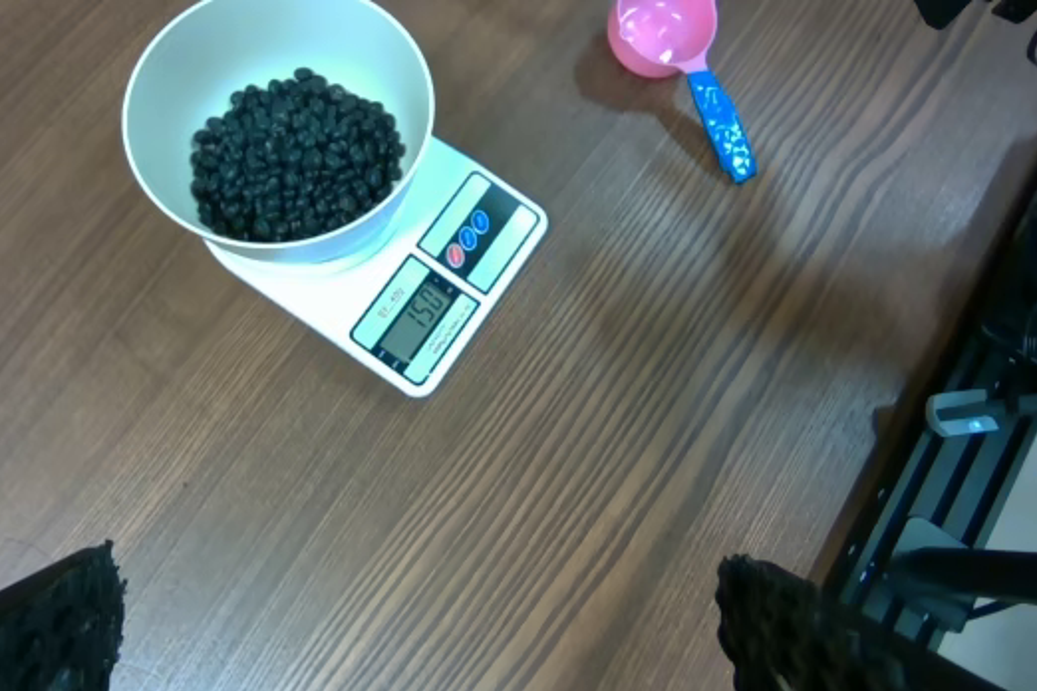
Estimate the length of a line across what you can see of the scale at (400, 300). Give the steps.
Real size ≈ 15.0 cm
Opposite edges: (315, 328), (443, 144)
Size in pixels = √((443 − 315)² + (328 − 144)²) = 224 px
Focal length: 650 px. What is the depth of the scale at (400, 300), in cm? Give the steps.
Depth = focal length × real size / size in pixels = 650 × 15.0 / 224 = 43.5 cm
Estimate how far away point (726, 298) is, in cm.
43.2
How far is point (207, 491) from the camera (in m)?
0.396
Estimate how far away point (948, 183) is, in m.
0.457
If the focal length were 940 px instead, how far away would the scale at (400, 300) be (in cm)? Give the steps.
Depth = focal length × real size / size in pixels = 940 × 15.0 / 224 = 62.9 cm
